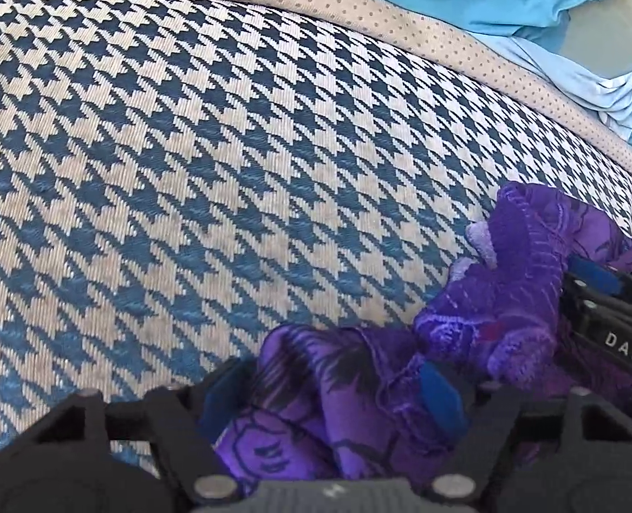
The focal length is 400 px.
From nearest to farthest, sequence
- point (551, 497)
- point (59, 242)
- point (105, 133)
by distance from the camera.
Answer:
point (551, 497)
point (59, 242)
point (105, 133)

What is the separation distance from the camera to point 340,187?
20.4 cm

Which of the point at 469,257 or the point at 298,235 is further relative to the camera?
the point at 469,257

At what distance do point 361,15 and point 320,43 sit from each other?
4.7 centimetres

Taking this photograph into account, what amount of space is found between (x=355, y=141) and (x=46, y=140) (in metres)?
0.162

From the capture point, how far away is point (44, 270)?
0.138 meters

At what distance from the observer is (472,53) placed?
0.283 meters

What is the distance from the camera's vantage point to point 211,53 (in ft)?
0.667

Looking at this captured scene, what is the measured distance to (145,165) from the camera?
0.170 m

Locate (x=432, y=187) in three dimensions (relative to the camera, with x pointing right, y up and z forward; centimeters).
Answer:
(6.8, 4.1, 22.8)

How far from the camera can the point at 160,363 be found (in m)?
0.146

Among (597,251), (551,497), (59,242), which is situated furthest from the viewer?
(597,251)

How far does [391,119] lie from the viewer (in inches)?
9.22

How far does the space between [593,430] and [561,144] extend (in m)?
0.332

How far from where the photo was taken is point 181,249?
16.4 cm

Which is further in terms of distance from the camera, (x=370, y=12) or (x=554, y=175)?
(x=554, y=175)

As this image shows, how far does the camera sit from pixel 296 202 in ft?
0.630

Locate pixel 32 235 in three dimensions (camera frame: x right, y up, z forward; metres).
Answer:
(-0.119, 0.010, 0.140)

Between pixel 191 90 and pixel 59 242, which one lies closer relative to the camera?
pixel 59 242

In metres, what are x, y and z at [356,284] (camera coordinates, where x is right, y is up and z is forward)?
(0.019, -0.013, 0.189)

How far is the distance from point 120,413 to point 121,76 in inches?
6.75

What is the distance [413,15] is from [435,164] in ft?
0.450

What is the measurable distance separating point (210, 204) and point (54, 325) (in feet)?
0.281
